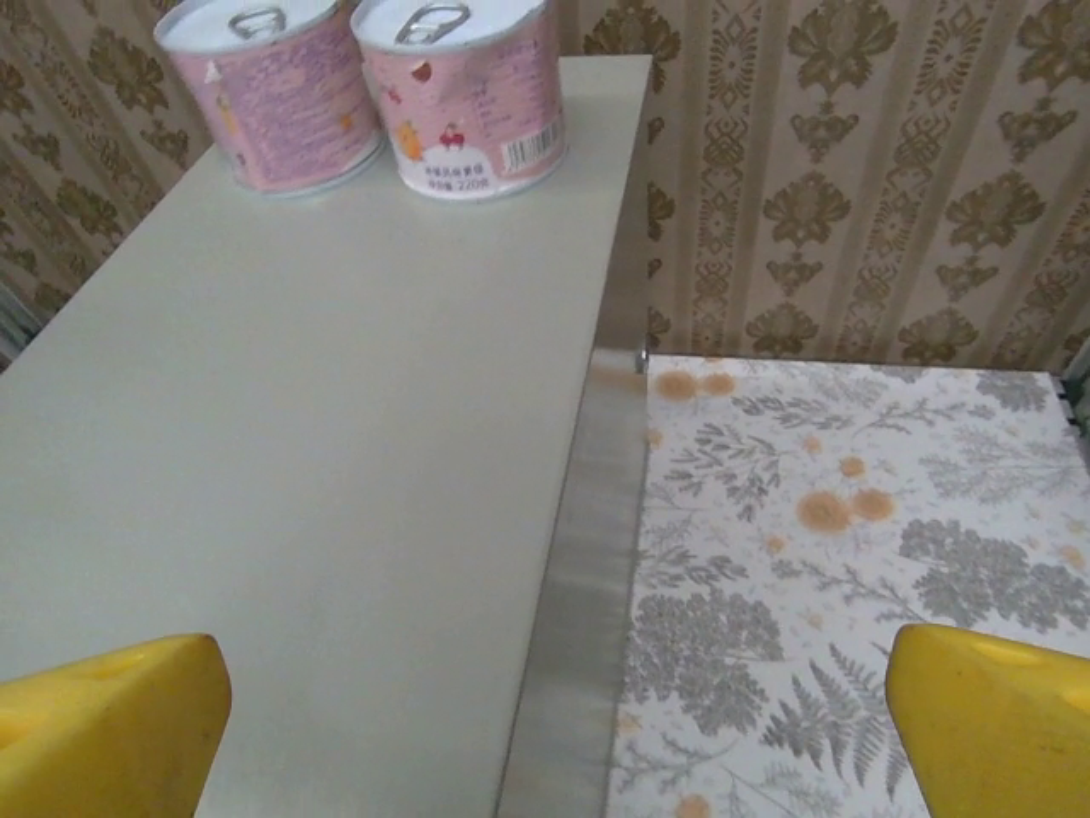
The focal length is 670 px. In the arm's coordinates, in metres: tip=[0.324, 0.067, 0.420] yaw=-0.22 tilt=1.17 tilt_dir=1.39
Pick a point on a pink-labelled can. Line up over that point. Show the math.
Pink-labelled can: pixel (464, 75)
Going straight down, the gripper lands at: (588, 765)
Gap right in the image ≈ -0.028 m
Gap up in the image ≈ 0.206 m
Image right, in the arm's axes = (cos(yaw), sin(yaw)) = (cos(-0.22), sin(-0.22)) = (0.976, -0.218)
Image up, in the arm's axes = (-sin(yaw), cos(yaw)) = (0.218, 0.976)
Move = gap right × image right + gap up × image up = -0.028 × (0.976, -0.218) + 0.206 × (0.218, 0.976) = (0.018, 0.207) m
New position = tip + move = (0.324, 0.067) + (0.018, 0.207) = (0.342, 0.274) m
Distance to move = √(0.018² + 0.207²) = 0.208 m
Lined up before the move (within 0.02 m)? 0.208 ≥ 0.02, so no
